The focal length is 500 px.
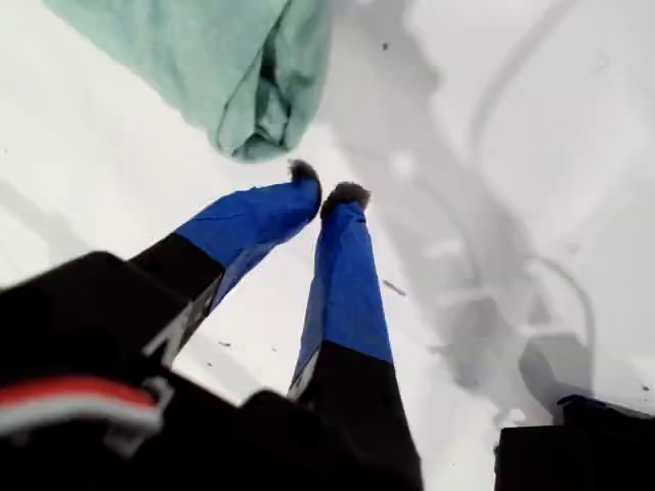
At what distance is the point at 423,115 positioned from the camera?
26.3cm

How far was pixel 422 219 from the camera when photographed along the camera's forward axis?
29.6 cm

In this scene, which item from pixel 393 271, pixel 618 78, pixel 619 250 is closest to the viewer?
pixel 618 78

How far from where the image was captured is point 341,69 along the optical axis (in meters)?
0.270

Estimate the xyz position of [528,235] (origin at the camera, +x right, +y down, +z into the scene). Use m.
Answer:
(0.112, -0.005, 0.276)

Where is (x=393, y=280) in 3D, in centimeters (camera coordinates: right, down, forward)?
(4.4, 2.3, 32.0)

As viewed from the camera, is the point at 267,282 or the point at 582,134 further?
the point at 267,282

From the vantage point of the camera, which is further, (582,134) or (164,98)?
(164,98)

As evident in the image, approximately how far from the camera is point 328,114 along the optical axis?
0.288 m

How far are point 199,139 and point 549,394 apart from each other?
27.5 centimetres

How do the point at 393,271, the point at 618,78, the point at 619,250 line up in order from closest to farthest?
the point at 618,78 → the point at 619,250 → the point at 393,271

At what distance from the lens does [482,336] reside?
1.024 feet

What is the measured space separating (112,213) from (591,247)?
34.2 cm

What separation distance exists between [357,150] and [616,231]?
0.141 m

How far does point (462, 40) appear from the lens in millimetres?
233

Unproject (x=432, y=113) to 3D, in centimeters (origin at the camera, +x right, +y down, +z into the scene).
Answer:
(5.6, -6.9, 26.0)

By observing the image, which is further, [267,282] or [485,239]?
[267,282]

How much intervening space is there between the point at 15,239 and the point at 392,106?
40.7 centimetres

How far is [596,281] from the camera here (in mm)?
270

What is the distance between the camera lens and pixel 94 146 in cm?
38.5

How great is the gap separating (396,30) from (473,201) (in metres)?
0.099

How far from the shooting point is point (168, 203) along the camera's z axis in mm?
373

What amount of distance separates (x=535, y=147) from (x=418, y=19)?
84 mm
